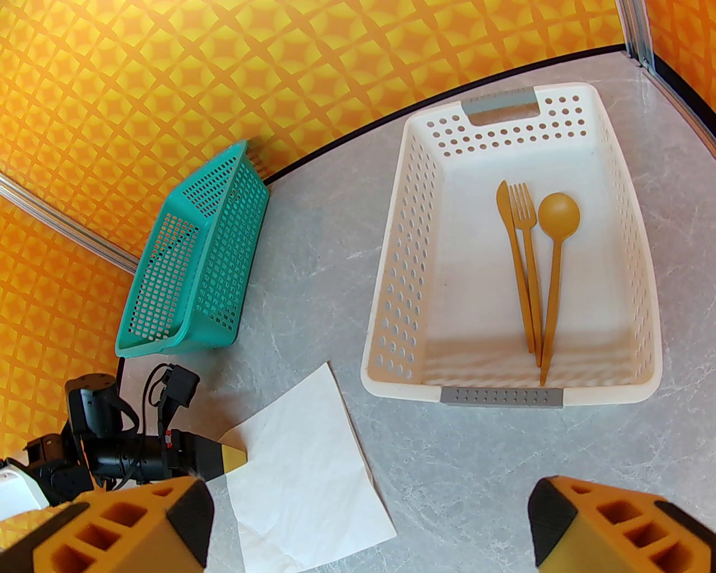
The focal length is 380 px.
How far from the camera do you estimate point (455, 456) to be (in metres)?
0.29

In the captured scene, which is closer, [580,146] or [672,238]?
[672,238]

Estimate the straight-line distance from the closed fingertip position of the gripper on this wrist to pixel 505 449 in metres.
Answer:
0.22

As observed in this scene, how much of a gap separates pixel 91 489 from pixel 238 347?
0.28 meters

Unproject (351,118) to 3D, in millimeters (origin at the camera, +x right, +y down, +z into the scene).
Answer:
(-19, -304, 550)

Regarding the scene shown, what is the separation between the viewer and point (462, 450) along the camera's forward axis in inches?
11.26

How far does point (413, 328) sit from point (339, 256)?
16.3 cm

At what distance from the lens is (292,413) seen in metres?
0.40

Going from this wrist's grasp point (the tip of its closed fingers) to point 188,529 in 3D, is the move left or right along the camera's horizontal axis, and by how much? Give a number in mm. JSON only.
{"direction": "left", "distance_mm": 46}

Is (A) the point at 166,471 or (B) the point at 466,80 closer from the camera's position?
(A) the point at 166,471

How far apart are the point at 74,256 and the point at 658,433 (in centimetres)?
110.0

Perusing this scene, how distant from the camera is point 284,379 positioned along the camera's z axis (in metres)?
0.42

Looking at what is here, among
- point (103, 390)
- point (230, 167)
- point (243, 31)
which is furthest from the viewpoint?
point (230, 167)

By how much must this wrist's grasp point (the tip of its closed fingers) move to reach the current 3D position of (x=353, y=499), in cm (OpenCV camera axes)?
(-1.1, 13.0, 22.7)

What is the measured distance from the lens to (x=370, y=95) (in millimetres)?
510

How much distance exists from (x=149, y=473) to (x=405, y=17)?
2.138 feet

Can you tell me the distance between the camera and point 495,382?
29.3cm

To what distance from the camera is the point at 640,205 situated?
27.2 centimetres

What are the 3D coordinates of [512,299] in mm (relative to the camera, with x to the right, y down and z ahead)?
(132, -7, 314)

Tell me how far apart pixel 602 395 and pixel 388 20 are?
49.9 cm

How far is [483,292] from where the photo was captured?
0.33 metres

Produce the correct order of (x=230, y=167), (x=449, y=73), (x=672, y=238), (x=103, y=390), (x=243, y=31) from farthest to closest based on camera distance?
(x=230, y=167)
(x=449, y=73)
(x=243, y=31)
(x=103, y=390)
(x=672, y=238)

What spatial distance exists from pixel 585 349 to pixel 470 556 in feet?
0.63

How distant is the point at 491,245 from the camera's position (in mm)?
345

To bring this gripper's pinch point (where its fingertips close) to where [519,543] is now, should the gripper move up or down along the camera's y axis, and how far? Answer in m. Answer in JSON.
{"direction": "down", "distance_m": 0.133}

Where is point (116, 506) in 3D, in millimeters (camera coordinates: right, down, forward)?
(-59, 47, 64)

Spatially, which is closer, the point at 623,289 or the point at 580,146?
the point at 623,289
